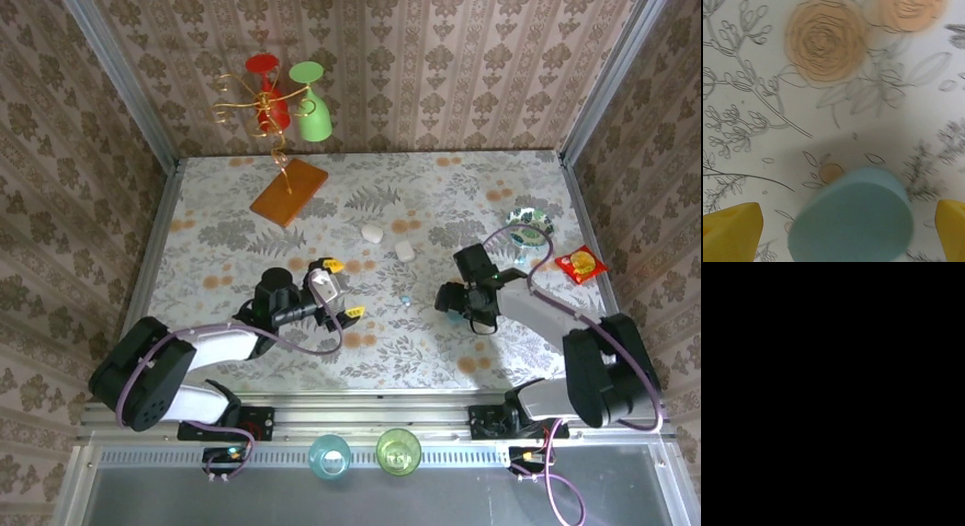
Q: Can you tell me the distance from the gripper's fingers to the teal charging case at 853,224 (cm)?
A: 0.7 centimetres.
